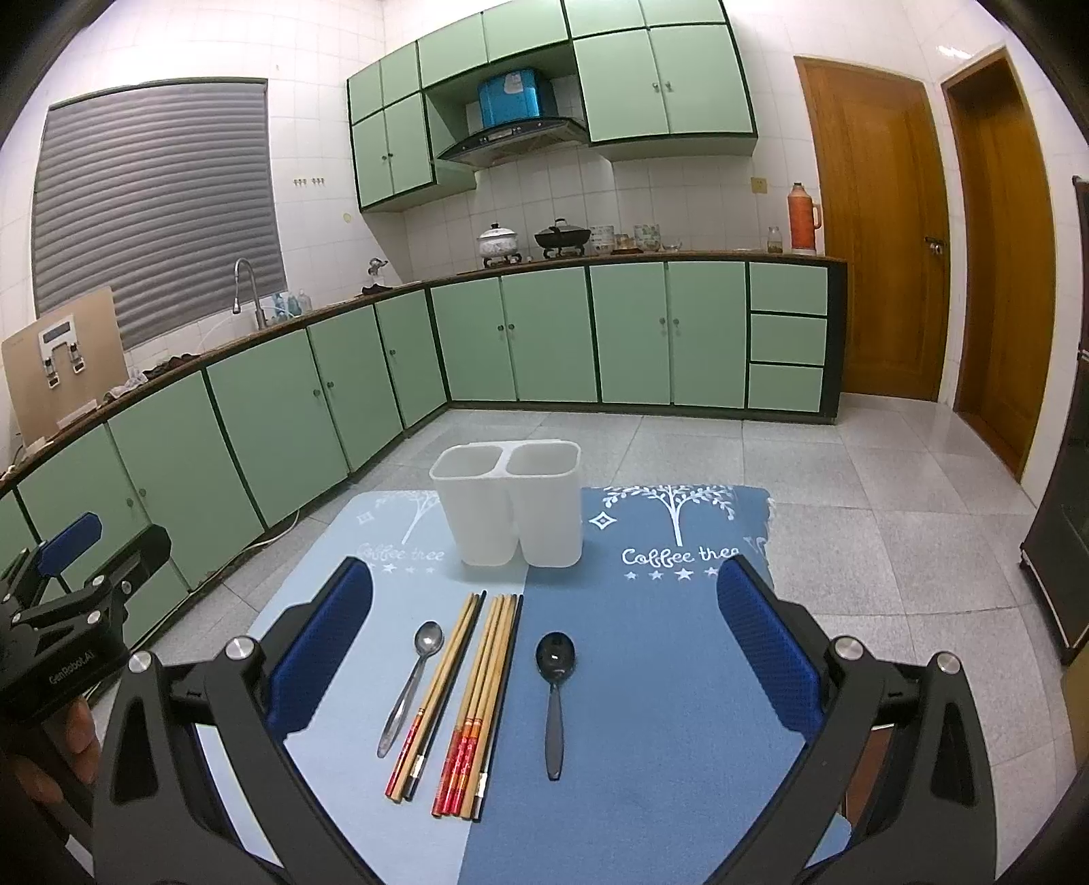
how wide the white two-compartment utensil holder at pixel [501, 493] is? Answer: 0.14m
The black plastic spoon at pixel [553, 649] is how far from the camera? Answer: 0.33m
